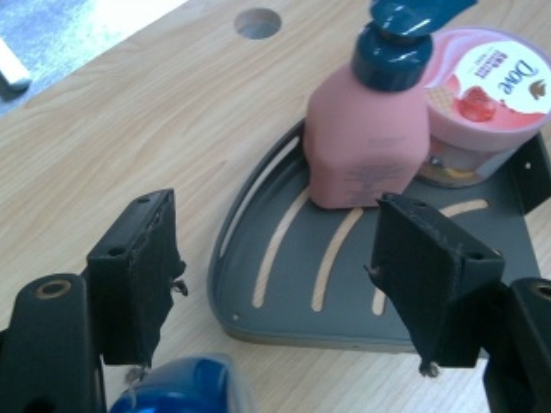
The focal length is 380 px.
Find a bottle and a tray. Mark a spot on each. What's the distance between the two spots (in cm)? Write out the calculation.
Bottle: pixel (365, 133), depth: about 20.9 cm
Tray: pixel (295, 296), depth: about 25.9 cm
Difference in the image plane: about 10.8 cm
Depth difference = 25.9 - 20.9 = 5.0 cm
Total distance = sqrt(difference in the image plane^2 + depth difference^2) = sqrt(10.8^2 + 5.0^2) = 11.9 cm
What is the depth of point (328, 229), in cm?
28.0
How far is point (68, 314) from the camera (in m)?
0.06
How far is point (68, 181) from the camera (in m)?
0.32
